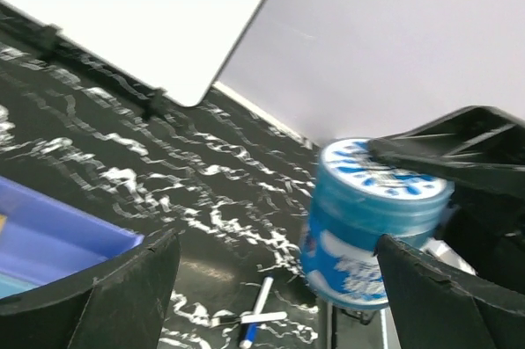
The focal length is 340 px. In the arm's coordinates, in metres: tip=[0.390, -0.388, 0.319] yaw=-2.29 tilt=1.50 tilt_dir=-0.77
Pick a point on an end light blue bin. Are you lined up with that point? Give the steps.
End light blue bin: at (51, 241)
Spot straight below the gripper: (98, 348)
Offset right in the image ≈ -0.077 m
Offset up in the image ≈ 0.092 m
Image right, in the arm's axes = (cos(yaw), sin(yaw)) = (cos(-2.29), sin(-2.29)) = (-0.659, -0.752)
Image up, in the arm's axes = (-sin(yaw), cos(yaw)) = (0.752, -0.659)
Move = offset right × image right + offset up × image up = -0.077 × (-0.659, -0.752) + 0.092 × (0.752, -0.659) = (0.120, -0.003) m
Target = tip + move = (0.390, -0.388) + (0.120, -0.003) = (0.510, -0.391) m
Distance to move = √(0.120² + (-0.003)²) = 0.120 m
Lined up (within 0.02 m)? 0.120 ≥ 0.02, so no
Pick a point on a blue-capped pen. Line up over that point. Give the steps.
Blue-capped pen: at (247, 342)
Spot straight below the gripper: (98, 348)
Offset right in the image ≈ 0.171 m
Offset up in the image ≈ 0.029 m
Image right, in the arm's axes = (cos(yaw), sin(yaw)) = (cos(-2.29), sin(-2.29)) = (-0.659, -0.752)
Image up, in the arm's axes = (-sin(yaw), cos(yaw)) = (0.752, -0.659)
Move = offset right × image right + offset up × image up = 0.171 × (-0.659, -0.752) + 0.029 × (0.752, -0.659) = (-0.091, -0.148) m
Target = tip + move = (0.390, -0.388) + (-0.091, -0.148) = (0.299, -0.536) m
Distance to move = √((-0.091)² + (-0.148)²) = 0.174 m
Lined up before moving (within 0.02 m)? 0.174 ≥ 0.02, so no
